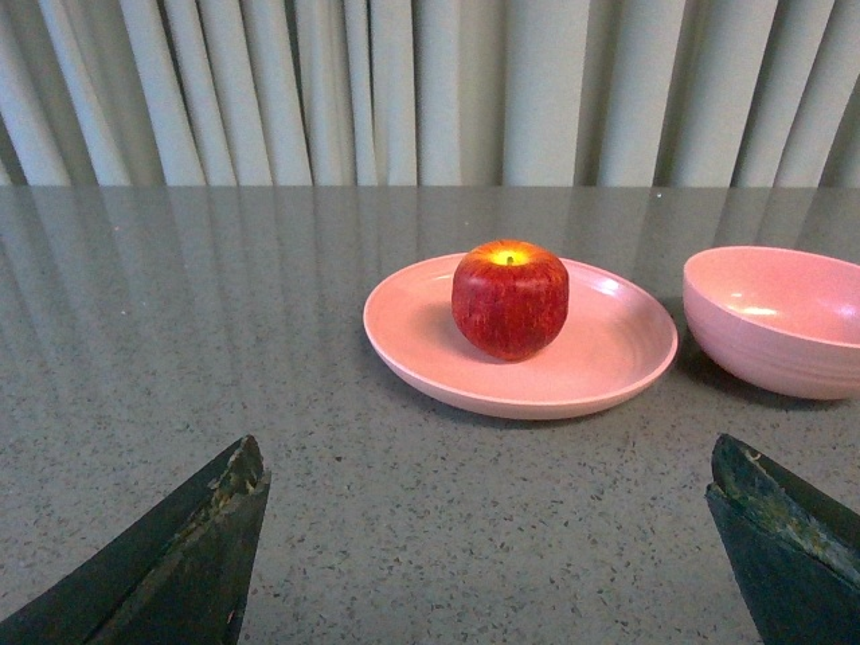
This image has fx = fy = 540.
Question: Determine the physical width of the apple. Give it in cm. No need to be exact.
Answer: 7 cm

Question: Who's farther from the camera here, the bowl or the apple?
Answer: the bowl

